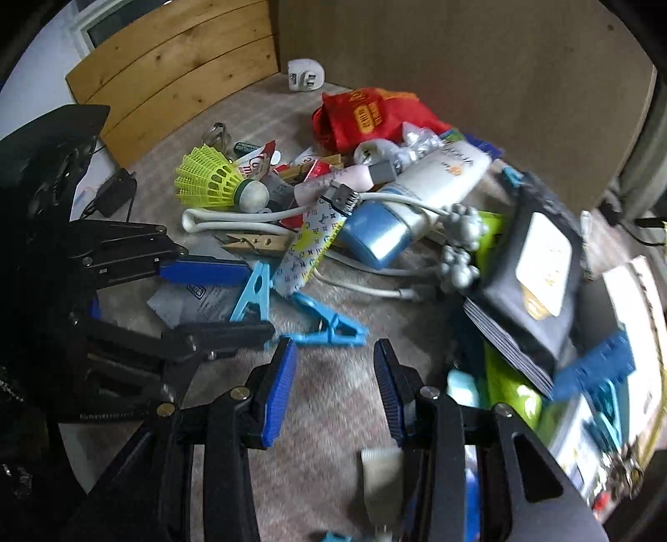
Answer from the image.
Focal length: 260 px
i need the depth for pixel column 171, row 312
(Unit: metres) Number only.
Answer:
0.173
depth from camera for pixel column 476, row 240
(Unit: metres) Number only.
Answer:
0.117
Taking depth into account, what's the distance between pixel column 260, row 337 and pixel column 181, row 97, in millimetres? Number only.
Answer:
461
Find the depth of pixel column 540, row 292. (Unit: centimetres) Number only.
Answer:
11.1
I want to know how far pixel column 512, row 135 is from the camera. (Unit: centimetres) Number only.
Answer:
17.5
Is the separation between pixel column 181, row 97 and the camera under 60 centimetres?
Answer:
yep
